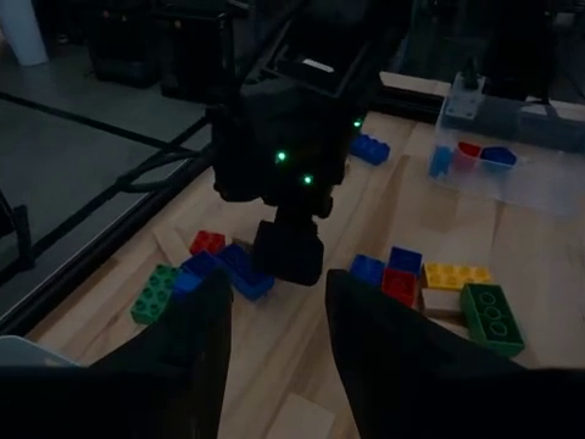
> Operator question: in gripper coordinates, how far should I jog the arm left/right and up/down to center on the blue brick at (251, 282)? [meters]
left by 0.007 meters; down by 0.137 meters
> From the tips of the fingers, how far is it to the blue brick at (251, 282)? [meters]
0.293 meters
